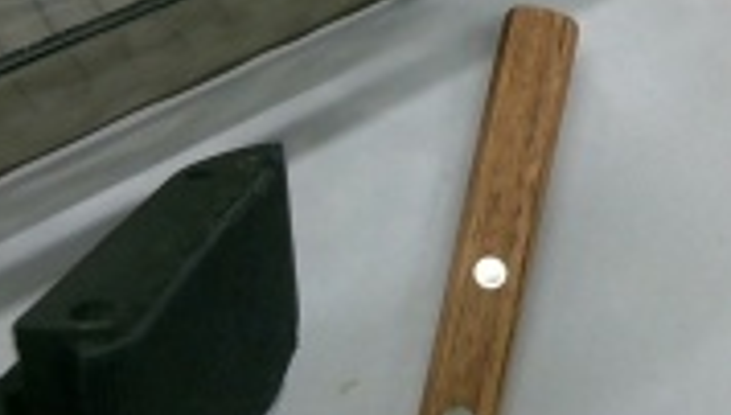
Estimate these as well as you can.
A string stretched from the surface at (511, 149) to the surface at (2, 170) would measure 9.5 centimetres.
From where the picture was taken, the surface at (511, 149) is about 17.4 centimetres away.
Along the camera's viewing axis, the surface at (560, 408) is 16.4 centimetres out.
